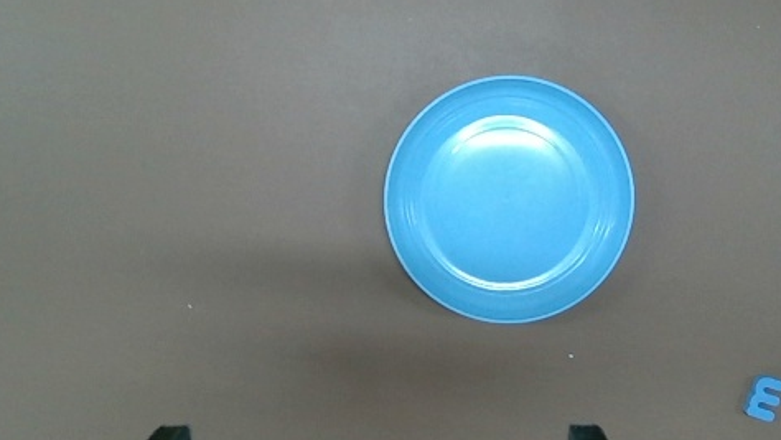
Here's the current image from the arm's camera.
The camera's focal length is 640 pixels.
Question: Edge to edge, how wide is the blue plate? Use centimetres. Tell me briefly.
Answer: To fit around the blue plate, the fingers should spread 19.8 centimetres.

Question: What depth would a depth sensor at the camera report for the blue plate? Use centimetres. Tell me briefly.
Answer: The camera sees the blue plate at a depth of 52.3 centimetres.

